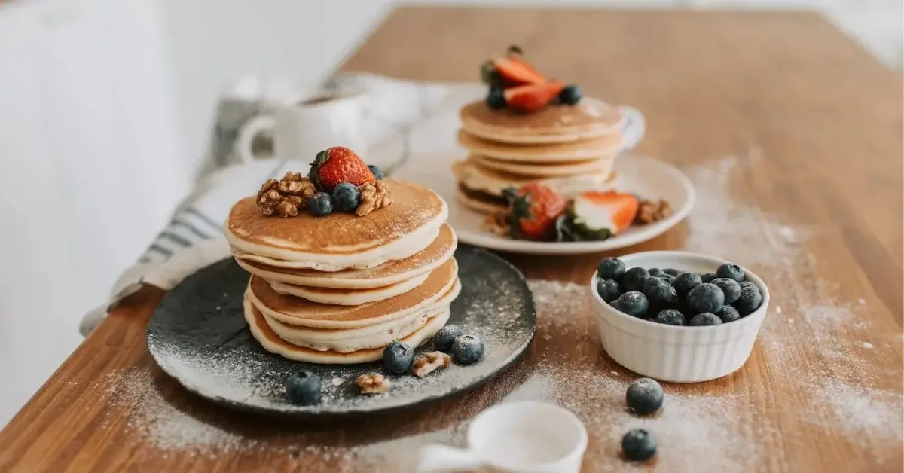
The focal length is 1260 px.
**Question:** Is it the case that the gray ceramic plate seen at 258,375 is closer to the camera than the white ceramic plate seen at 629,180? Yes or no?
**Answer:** yes

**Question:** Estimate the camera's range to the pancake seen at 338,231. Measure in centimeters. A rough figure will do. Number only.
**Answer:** 63

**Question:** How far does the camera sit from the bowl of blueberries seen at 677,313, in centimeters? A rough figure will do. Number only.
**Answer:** 62

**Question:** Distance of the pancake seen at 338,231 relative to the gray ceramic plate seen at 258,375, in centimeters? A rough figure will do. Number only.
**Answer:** 8

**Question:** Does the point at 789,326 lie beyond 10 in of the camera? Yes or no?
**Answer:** yes

